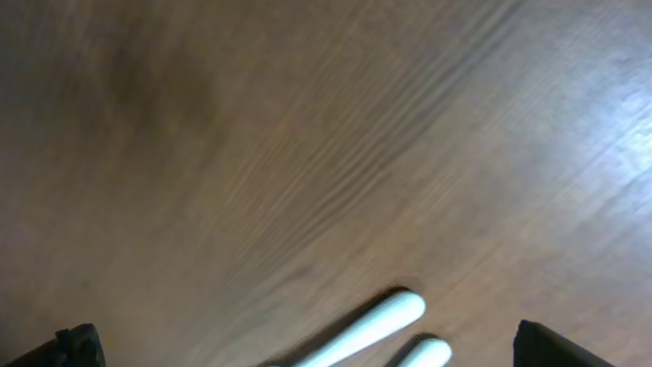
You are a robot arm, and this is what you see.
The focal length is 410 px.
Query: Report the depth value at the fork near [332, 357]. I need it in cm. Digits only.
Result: 26.5
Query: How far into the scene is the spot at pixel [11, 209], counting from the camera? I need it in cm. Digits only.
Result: 25.3
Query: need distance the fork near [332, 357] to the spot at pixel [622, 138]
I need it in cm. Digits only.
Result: 20.5
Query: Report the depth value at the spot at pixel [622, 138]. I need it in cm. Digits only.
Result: 21.2
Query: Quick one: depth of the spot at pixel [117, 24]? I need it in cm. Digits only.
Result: 20.7
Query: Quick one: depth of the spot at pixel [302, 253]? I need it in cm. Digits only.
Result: 24.8
